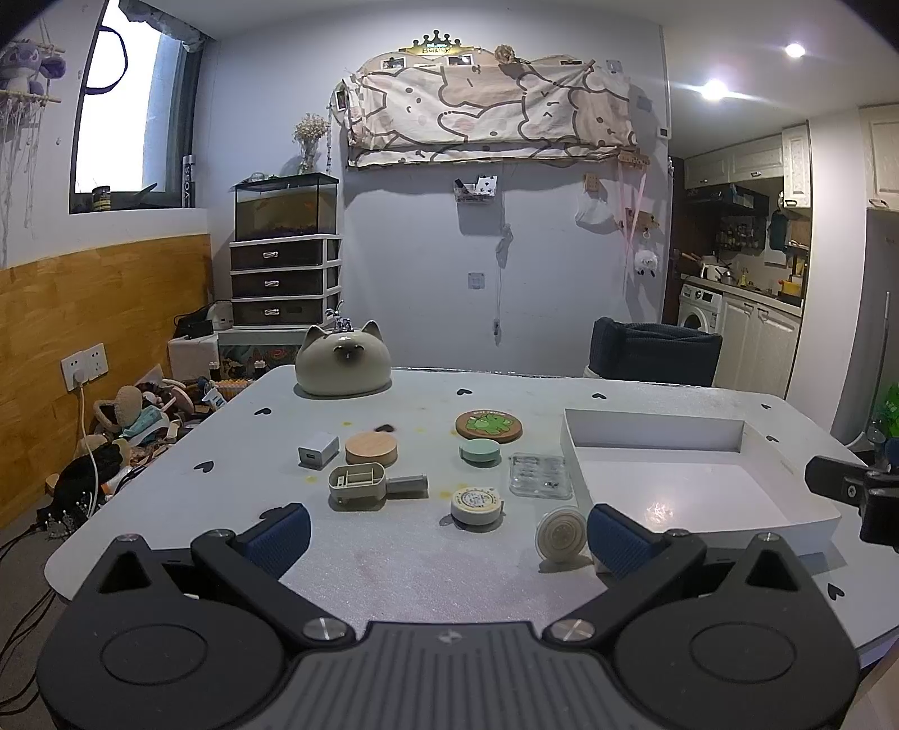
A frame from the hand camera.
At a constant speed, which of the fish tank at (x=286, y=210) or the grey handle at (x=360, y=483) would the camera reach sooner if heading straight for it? The grey handle.
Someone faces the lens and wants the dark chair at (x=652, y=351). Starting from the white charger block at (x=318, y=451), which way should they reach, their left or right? Left.
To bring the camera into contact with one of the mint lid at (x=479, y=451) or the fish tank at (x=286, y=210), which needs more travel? The fish tank.
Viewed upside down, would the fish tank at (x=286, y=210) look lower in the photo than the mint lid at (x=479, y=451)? Yes.
